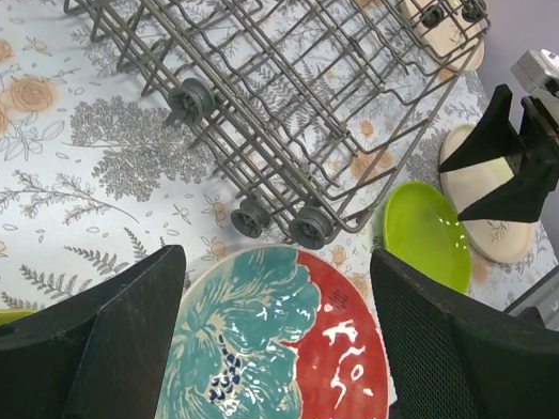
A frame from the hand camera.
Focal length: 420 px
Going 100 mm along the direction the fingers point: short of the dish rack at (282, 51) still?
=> yep
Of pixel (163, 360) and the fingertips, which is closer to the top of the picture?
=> the fingertips
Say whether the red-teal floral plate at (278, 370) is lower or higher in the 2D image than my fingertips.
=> lower
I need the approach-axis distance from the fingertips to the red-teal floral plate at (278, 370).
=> about 3.3 cm
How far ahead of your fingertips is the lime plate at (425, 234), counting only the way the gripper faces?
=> about 21.7 cm
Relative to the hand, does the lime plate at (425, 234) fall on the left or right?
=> right
